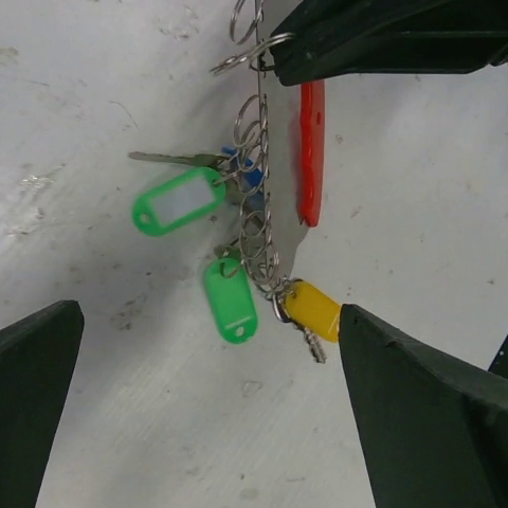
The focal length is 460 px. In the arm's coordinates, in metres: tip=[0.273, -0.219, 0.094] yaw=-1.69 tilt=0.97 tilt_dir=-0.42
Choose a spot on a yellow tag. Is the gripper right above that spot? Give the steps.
Yellow tag: pixel (311, 309)
Where the gripper would land: (147, 296)
Gap right in the picture ≈ 0.090 m
Gap up in the picture ≈ -0.008 m
Picture right, in the arm's axes = (cos(yaw), sin(yaw)) = (cos(-1.69), sin(-1.69)) = (-0.119, -0.993)
Picture up, in the arm's axes = (-sin(yaw), cos(yaw)) = (0.993, -0.119)
Move = gap right · picture right + gap up · picture up = 0.090 · (-0.119, -0.993) + (-0.008) · (0.993, -0.119) = (-0.019, -0.088) m
Goal = tip + move = (0.273, -0.219) + (-0.019, -0.088) = (0.254, -0.307) m
Length of the move = √((-0.019)² + (-0.088)²) = 0.090 m
Lined up (within 0.02 m)? 0.090 ≥ 0.02, so no
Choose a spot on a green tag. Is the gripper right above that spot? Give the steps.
Green tag: pixel (187, 196)
Where the gripper would land: (147, 296)
Gap right in the picture ≈ 0.018 m
Gap up in the picture ≈ 0.051 m
Picture right, in the arm's axes = (cos(yaw), sin(yaw)) = (cos(-1.69), sin(-1.69)) = (-0.119, -0.993)
Picture up, in the arm's axes = (-sin(yaw), cos(yaw)) = (0.993, -0.119)
Move = gap right · picture right + gap up · picture up = 0.018 · (-0.119, -0.993) + 0.051 · (0.993, -0.119) = (0.049, -0.024) m
Goal = tip + move = (0.273, -0.219) + (0.049, -0.024) = (0.322, -0.243) m
Length of the move = √(0.049² + (-0.024)²) = 0.055 m
Lined up (within 0.02 m)? 0.055 ≥ 0.02, so no
